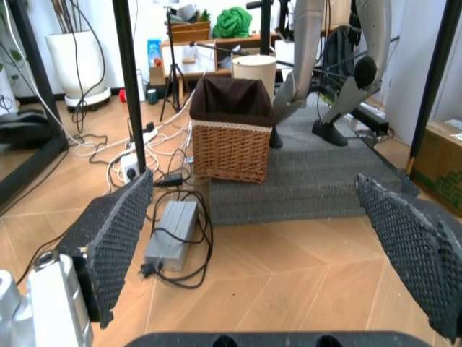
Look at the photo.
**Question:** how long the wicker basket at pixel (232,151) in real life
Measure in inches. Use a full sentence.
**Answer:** Tip to tip, the wicker basket at pixel (232,151) measures about 11.3 in.

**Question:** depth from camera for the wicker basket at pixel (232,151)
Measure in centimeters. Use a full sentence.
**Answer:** Seen from the camera, the wicker basket at pixel (232,151) lies at a depth of 91.3 cm.

